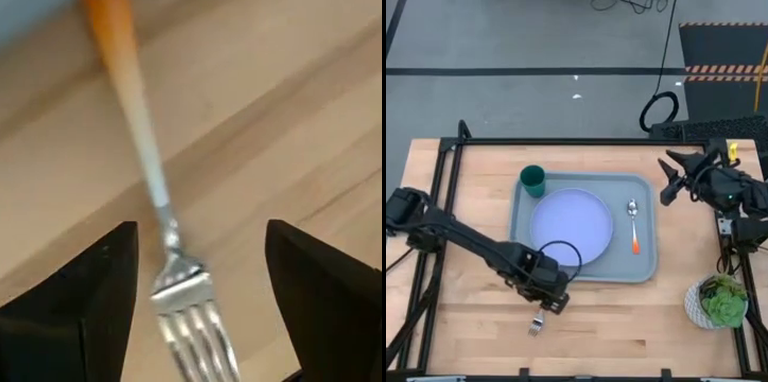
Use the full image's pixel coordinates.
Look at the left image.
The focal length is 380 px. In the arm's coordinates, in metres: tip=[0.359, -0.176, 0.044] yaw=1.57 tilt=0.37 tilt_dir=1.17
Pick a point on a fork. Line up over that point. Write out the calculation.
Fork: pixel (153, 181)
Spot straight below the gripper: (156, 177)
Error right in the image ≈ -0.001 m
Error up in the image ≈ -0.002 m
Image right, in the arm's axes = (cos(yaw), sin(yaw)) = (cos(1.57), sin(1.57)) = (0.001, 1.000)
Image up, in the arm's axes = (-sin(yaw), cos(yaw)) = (-1.000, 0.001)
Move = error right * image right + error up * image up = -0.001 * (0.001, 1.000) + (-0.002) * (-1.000, 0.001) = (0.002, -0.001) m
Goal = tip + move = (0.359, -0.176) + (0.002, -0.001) = (0.361, -0.177) m
Length of the move = sqrt(0.002^2 + (-0.001)^2) = 0.002 m
Lined up to begin with (within 0.02 m)? 0.002 < 0.02, so yes
